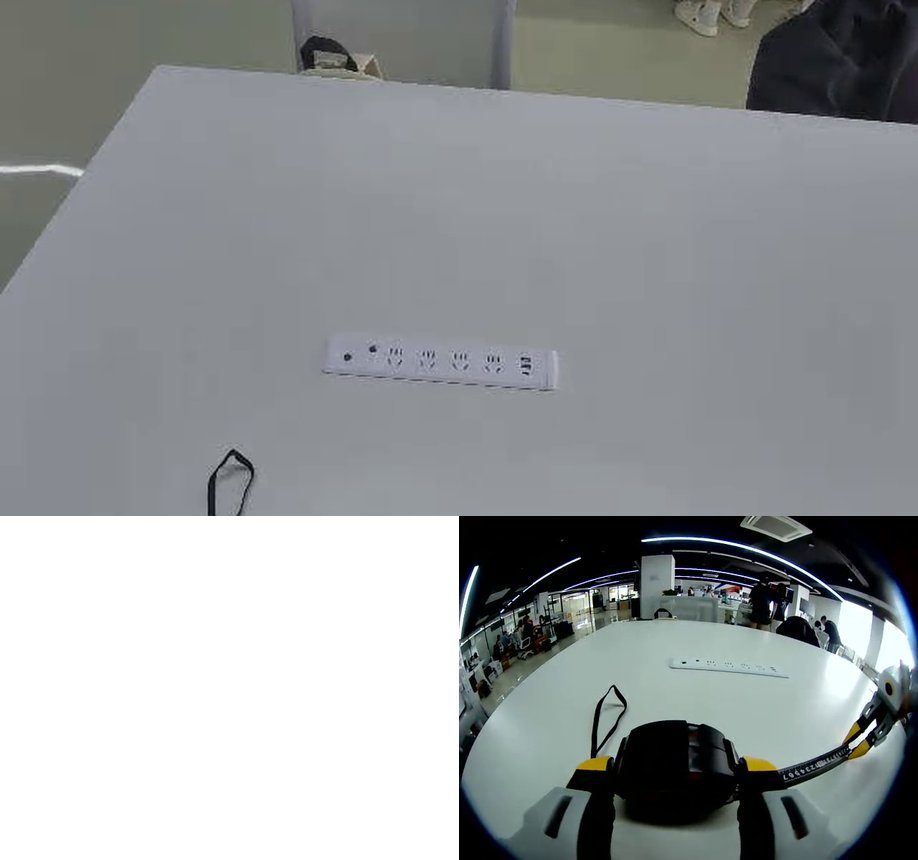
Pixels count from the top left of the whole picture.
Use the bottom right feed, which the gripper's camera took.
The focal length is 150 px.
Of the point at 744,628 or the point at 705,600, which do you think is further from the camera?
the point at 705,600

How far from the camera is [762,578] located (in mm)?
4448

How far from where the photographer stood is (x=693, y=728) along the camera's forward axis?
0.283 feet

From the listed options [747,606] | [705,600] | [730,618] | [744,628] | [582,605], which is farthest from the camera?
[582,605]

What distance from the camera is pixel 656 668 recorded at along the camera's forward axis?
30.9 centimetres

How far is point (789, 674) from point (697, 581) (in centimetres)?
657.4

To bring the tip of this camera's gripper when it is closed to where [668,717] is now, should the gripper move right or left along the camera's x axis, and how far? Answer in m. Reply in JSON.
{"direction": "left", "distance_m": 0.024}

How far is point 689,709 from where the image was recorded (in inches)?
8.48

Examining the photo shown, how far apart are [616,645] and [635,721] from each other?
1.125 feet

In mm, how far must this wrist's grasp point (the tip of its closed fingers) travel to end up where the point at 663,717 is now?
92

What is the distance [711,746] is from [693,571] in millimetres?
6878

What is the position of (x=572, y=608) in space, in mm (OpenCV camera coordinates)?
(-3954, -2925, 3716)

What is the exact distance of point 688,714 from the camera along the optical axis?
0.206 metres

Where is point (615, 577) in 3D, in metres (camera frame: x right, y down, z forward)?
(-2.714, -4.451, 4.320)

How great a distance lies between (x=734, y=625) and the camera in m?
0.790

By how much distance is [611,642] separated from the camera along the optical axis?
0.464m

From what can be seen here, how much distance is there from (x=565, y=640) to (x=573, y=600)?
2111mm

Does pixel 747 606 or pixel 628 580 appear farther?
pixel 628 580

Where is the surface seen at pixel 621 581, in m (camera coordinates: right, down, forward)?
(-2.439, -4.306, 4.446)

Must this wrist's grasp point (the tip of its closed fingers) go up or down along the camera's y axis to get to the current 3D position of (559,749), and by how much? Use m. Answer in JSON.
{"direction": "down", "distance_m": 0.019}

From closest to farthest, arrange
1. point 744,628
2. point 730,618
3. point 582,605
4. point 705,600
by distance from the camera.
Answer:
point 744,628, point 705,600, point 730,618, point 582,605

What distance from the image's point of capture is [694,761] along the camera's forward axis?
0.232 ft

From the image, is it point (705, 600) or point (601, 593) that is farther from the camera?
point (601, 593)

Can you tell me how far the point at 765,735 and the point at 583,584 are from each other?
291.33 inches

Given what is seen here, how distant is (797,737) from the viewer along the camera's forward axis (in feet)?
0.547

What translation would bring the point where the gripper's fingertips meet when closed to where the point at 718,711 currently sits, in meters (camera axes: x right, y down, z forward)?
(0.048, -0.027, 0.098)

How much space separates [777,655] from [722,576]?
6.571 m
